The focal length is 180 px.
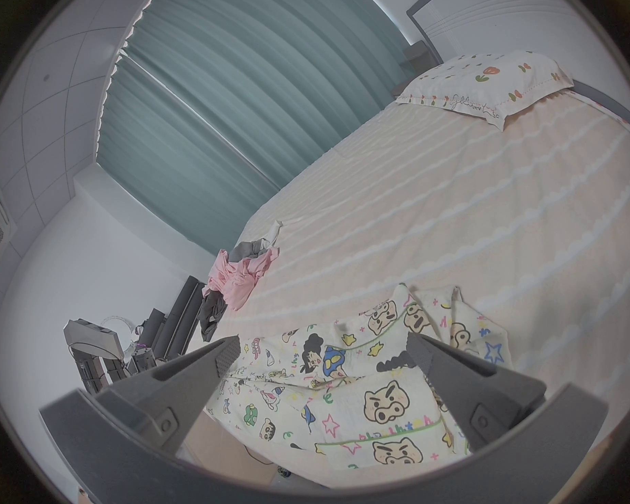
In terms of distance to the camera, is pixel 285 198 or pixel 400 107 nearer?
pixel 400 107

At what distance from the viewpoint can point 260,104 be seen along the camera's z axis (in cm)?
113.6

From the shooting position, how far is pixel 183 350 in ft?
5.38

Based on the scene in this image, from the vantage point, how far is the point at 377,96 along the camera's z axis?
3.477 feet

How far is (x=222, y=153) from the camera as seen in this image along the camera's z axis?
144.6 cm

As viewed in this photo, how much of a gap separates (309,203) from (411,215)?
0.50 meters

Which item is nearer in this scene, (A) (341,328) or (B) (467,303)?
(B) (467,303)

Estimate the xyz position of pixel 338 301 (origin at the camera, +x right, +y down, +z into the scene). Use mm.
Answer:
(42, 90, 312)

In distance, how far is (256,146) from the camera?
1401 mm

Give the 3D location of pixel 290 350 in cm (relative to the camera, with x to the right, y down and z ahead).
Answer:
(-4.6, 18.4, 30.5)

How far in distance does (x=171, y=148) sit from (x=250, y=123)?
95.9 cm

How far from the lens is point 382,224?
0.34 meters

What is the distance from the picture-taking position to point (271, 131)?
4.259ft

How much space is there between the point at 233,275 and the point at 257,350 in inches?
14.58

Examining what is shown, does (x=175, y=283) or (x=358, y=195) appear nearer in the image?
(x=358, y=195)

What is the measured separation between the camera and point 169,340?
1628mm

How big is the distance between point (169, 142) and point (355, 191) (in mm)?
2058

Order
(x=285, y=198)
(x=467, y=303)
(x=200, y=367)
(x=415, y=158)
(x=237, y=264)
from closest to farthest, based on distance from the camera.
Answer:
(x=200, y=367) → (x=467, y=303) → (x=415, y=158) → (x=237, y=264) → (x=285, y=198)

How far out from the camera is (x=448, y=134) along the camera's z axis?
33.3cm

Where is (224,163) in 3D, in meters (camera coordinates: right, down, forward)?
(-0.892, -0.866, 1.517)

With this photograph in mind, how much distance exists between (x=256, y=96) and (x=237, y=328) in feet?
5.26

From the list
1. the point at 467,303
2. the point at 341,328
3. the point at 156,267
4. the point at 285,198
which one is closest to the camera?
the point at 467,303

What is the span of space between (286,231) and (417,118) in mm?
671
